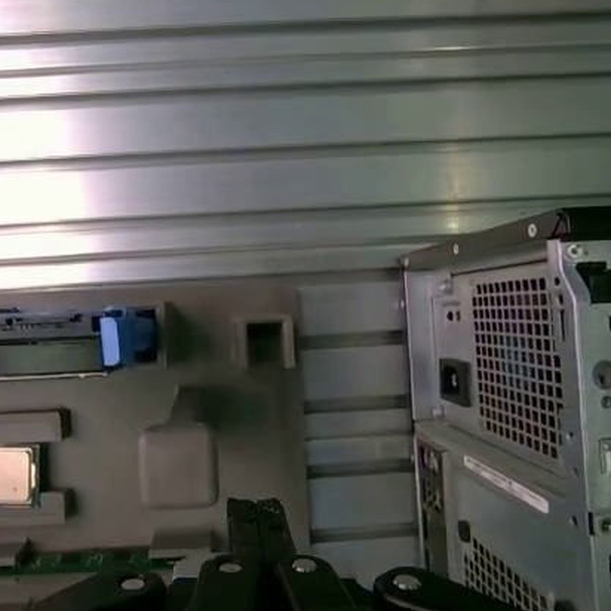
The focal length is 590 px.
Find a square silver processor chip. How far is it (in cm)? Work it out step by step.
Location: (5, 466)
Endpoints: (5, 504), (7, 446)
Span in the image = sqrt((7 - 5)^2 + (504 - 446)^2) = 58 px
Physical span ≈ 3.3 cm
Depth = focal length * physical span / span in the image = 590 * 3.3 / 58 = 33.6 cm
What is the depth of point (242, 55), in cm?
36.8
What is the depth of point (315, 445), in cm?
36.2
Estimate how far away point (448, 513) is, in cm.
30.5
